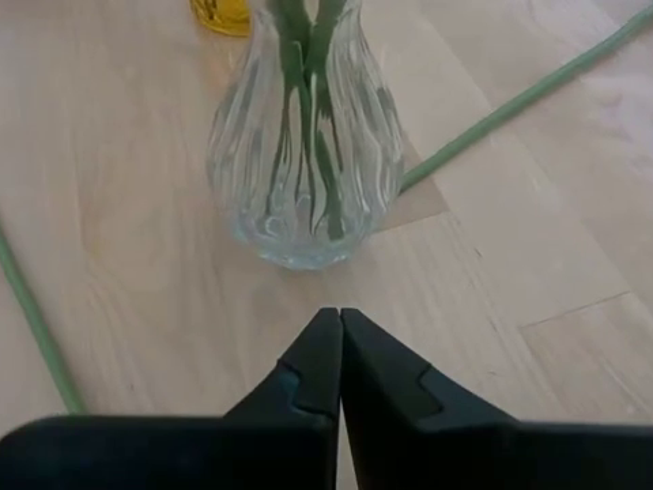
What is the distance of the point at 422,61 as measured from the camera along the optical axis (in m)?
0.222

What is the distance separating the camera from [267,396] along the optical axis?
6.2cm

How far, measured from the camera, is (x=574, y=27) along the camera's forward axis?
24.0 centimetres

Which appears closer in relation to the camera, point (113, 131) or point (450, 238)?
point (450, 238)

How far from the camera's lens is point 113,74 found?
0.688 ft

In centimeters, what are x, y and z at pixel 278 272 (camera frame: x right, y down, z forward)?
(-1.8, 1.0, 16.0)

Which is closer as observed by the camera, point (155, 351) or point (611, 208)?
point (155, 351)

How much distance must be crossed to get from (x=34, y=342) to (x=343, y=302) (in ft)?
0.349

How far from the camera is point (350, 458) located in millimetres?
129

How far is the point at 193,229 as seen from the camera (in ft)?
0.549

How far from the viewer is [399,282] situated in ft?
0.525

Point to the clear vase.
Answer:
(306, 136)

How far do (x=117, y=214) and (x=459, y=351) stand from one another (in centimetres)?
13.7

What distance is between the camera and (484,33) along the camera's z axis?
0.770 ft

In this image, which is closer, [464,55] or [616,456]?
[616,456]

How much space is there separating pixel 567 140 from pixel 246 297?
0.155 meters

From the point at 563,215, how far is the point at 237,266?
129 millimetres

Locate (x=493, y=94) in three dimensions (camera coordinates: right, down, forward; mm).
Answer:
(78, -71, 212)
